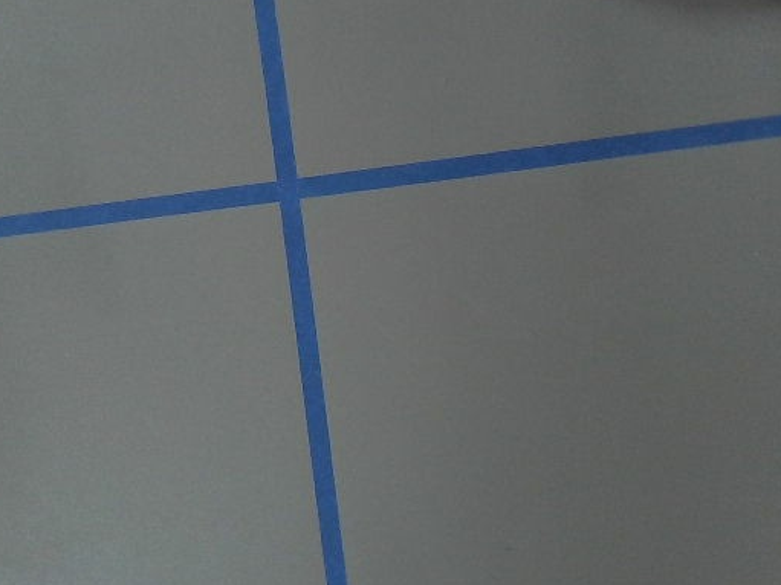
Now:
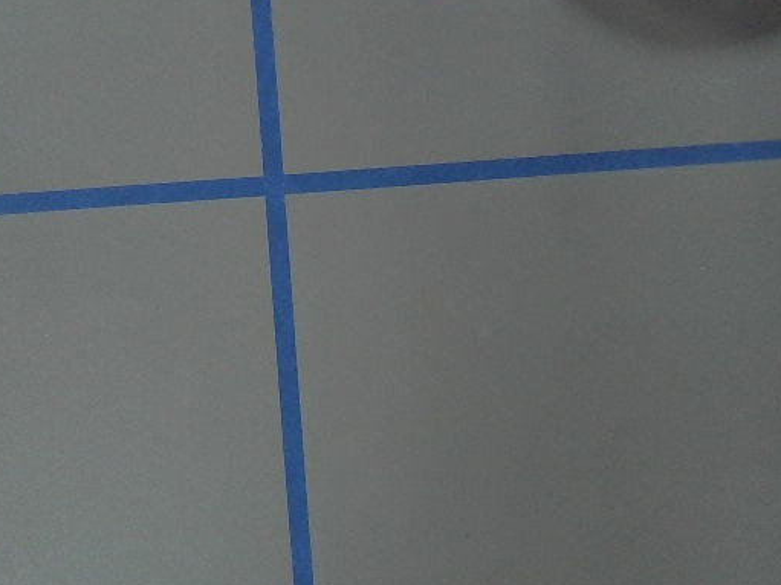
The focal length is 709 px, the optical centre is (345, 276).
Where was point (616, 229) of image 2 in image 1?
[658, 217]
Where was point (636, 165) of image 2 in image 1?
[678, 146]
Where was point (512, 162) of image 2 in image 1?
[540, 150]
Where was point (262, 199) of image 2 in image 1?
[276, 205]
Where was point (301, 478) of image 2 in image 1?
[332, 492]
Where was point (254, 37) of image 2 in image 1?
[259, 35]
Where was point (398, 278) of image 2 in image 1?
[423, 281]
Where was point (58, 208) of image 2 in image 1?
[72, 226]
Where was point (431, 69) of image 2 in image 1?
[448, 56]
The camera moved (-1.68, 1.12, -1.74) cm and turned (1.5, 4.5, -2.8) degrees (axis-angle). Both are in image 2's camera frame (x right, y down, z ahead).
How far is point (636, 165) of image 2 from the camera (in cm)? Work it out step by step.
Match in image 1: (678, 146)
Lens distortion: small
Corrected for the turn = (678, 146) rotated by (-1.5, -4.5, 2.8) degrees = (616, 184)
Shift in x = 616 - 636 = -20 px
Pixels from centre = 616 - 345 = 271 px
Depth = (focal length × move right - pixels from centre × move ahead) / shift = (709 × (-1.68) - 271 × (-1.74)) / (-20) = (-1191.12 - (-471.54)) / (-20) = -719.58 / (-20) = 36.0 cm
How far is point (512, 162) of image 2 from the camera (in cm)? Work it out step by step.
Match in image 1: (540, 150)
Lens distortion: small
Corrected for the turn = (540, 150) rotated by (-1.5, -4.5, 2.8) degrees = (486, 179)
Shift in x = 486 - 512 = -26 px
Pixels from centre = 486 - 345 = 141 px
Depth = (focal length × move right - pixels from centre × move ahead) / shift = (709 × (-1.68) - 141 × (-1.74)) / (-26) = (-1191.12 - (-245.34)) / (-26) = -945.78 / (-26) = 36.4 cm
